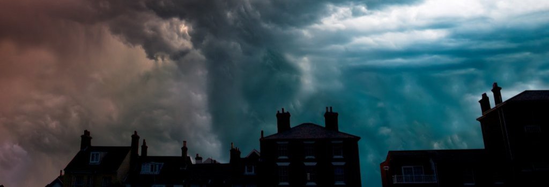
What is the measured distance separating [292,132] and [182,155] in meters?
20.6

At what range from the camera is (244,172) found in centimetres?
6825

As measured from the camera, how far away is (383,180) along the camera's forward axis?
2699 inches

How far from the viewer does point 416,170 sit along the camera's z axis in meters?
59.9

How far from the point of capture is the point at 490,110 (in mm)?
61188

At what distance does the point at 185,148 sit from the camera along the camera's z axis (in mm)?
72875

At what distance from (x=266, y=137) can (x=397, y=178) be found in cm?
1908

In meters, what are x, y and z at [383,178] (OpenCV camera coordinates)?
(17.25, 13.43, 67.81)

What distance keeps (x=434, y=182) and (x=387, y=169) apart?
6.81 meters

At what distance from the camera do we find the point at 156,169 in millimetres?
69562

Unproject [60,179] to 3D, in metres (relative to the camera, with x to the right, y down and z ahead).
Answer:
(-34.88, 14.10, 69.88)

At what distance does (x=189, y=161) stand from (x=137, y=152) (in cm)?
885

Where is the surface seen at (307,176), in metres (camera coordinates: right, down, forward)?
(4.60, 11.64, 59.91)

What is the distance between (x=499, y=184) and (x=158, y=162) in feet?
166

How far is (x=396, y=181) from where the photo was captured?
193ft

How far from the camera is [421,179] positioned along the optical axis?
58.7m

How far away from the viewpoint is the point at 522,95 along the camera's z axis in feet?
192
